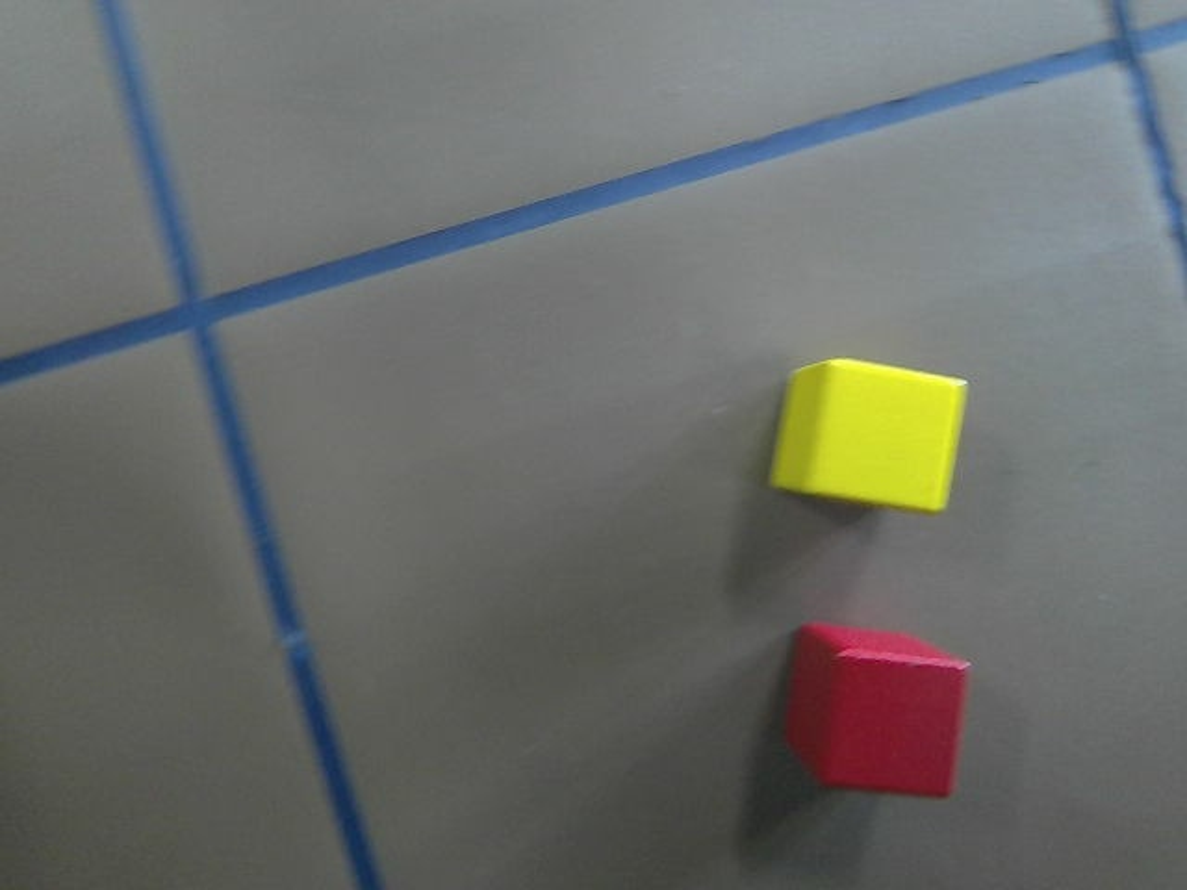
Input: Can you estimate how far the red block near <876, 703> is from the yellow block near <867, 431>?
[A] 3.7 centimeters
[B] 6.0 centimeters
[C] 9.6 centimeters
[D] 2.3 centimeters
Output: C
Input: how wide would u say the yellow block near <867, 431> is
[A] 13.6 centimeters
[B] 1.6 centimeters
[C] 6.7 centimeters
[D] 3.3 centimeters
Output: C
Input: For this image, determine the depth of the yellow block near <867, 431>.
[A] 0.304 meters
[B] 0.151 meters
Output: A
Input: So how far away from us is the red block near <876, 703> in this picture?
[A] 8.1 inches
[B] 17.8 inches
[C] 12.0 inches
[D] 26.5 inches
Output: C
